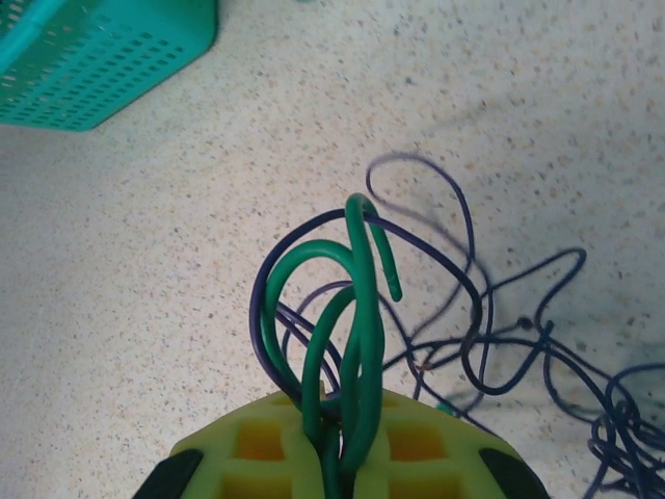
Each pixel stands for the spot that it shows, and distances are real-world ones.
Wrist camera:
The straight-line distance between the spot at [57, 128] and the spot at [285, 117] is 25 cm.
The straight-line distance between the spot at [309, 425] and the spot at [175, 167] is 28 cm.
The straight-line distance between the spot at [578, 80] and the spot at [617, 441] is 14 cm.
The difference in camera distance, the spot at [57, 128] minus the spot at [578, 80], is 20 cm.
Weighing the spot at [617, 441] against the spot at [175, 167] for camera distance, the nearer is the spot at [617, 441].
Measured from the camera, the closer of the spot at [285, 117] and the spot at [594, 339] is the spot at [594, 339].
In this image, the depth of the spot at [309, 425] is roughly 7 cm.
